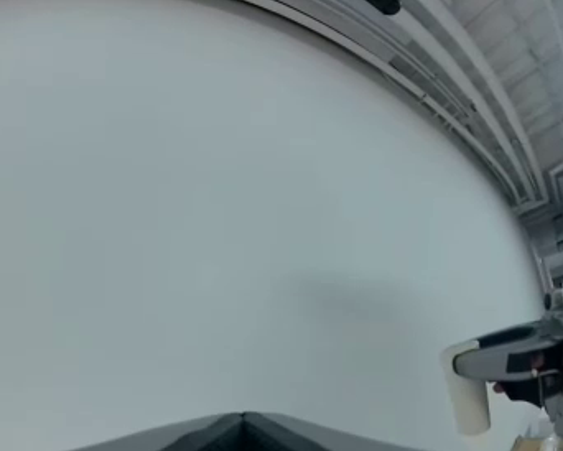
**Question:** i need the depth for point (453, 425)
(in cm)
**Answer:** 40.9

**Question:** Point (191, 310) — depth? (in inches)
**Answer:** 10.4

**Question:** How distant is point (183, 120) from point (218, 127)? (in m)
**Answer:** 0.064

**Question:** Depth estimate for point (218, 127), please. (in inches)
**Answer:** 18.0

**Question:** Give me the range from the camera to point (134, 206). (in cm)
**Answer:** 29.6

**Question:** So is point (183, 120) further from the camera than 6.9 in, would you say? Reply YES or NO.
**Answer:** YES

